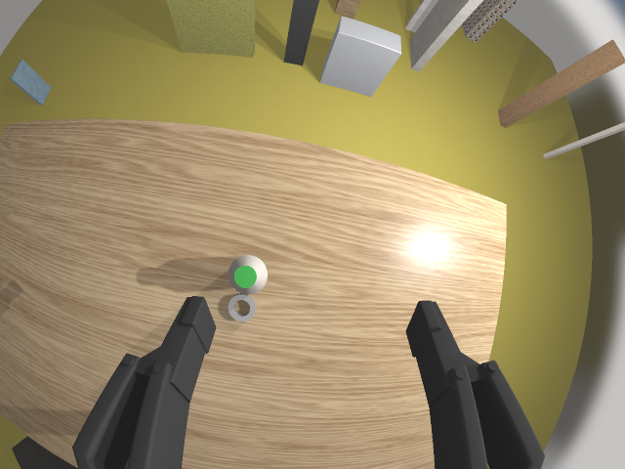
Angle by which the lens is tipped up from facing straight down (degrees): 12°
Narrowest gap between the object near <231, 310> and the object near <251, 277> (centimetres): 1.6 centimeters
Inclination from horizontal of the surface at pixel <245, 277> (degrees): 0°
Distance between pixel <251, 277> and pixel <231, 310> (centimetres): 16.8 centimeters
